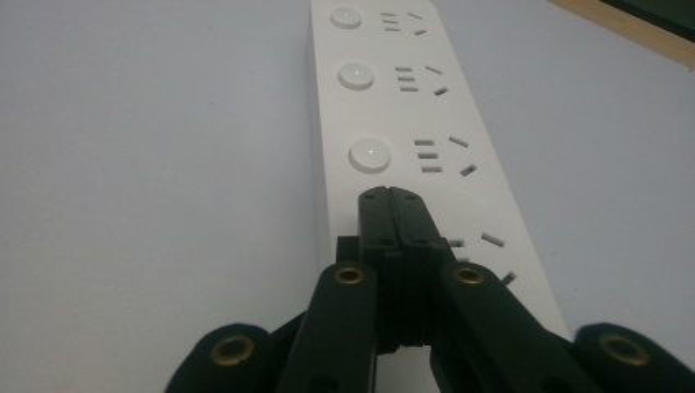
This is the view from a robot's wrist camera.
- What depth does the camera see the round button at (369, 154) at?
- 12.1 cm
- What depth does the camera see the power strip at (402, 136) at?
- 14.1 cm
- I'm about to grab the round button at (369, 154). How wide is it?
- 1.3 cm
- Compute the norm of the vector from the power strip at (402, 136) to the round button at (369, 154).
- 2.7 cm
